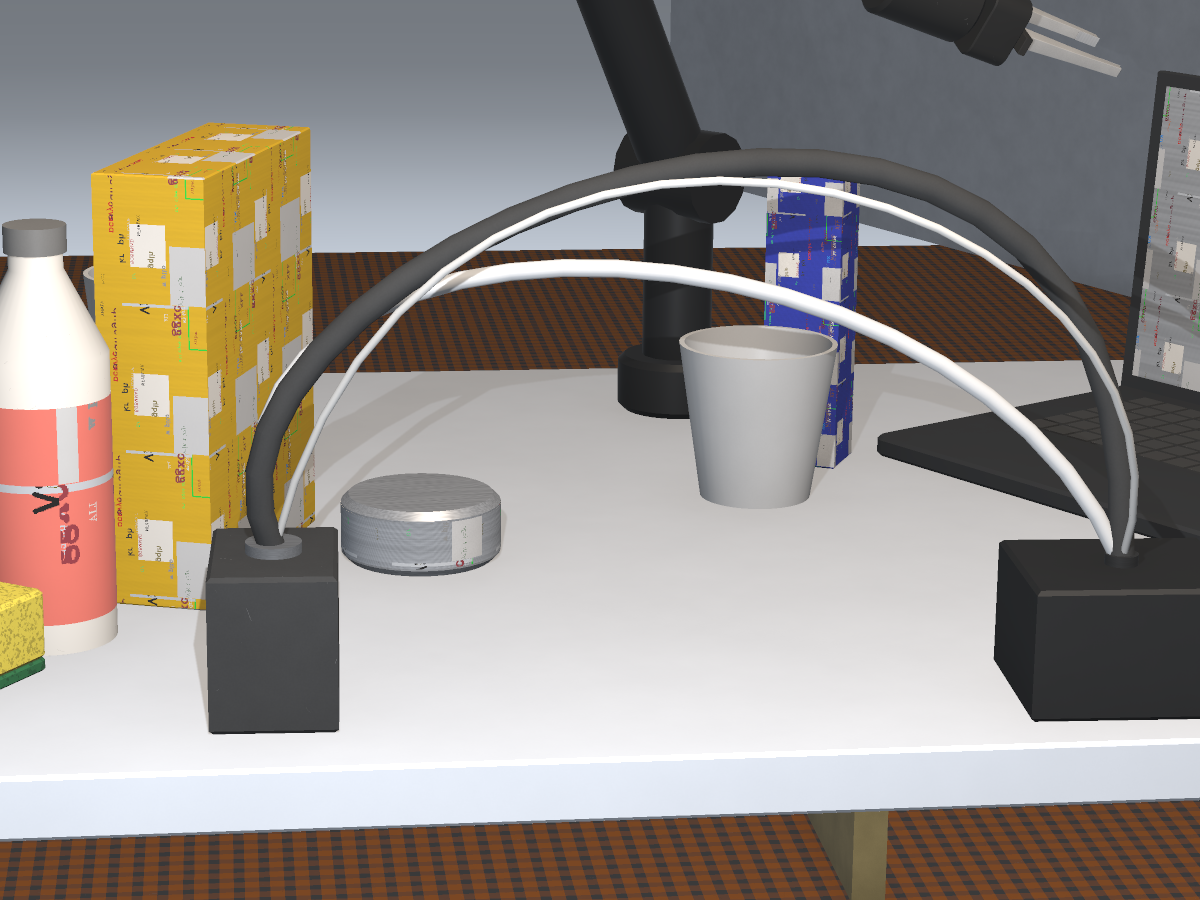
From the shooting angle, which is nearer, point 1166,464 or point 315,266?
point 1166,464

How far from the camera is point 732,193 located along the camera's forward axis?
1.926 metres

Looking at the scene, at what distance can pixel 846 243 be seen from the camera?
1.800 meters

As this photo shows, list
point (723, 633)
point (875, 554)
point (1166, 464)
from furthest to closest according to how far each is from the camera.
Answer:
point (1166, 464), point (875, 554), point (723, 633)

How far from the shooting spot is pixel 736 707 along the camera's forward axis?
4.645 ft

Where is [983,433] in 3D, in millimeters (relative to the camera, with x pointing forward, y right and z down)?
(1863, 232, -10)

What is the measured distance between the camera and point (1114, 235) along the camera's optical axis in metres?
5.822

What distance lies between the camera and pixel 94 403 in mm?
1460

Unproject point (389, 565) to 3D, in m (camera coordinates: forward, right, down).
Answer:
(1.604, -0.110, 0.060)

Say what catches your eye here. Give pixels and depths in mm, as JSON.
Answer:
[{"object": "bottle", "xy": [55, 443], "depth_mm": 1451}, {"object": "box", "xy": [200, 340], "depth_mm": 1510}]

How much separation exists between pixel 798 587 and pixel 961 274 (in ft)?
14.623

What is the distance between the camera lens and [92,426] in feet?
4.795

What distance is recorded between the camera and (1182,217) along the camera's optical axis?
193.9 cm

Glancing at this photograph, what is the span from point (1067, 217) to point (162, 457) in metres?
4.564

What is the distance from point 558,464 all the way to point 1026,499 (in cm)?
27.7

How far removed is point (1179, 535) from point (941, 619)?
19.5 centimetres

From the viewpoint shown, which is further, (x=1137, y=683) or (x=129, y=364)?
(x=129, y=364)

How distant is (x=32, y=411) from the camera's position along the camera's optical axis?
1445 millimetres
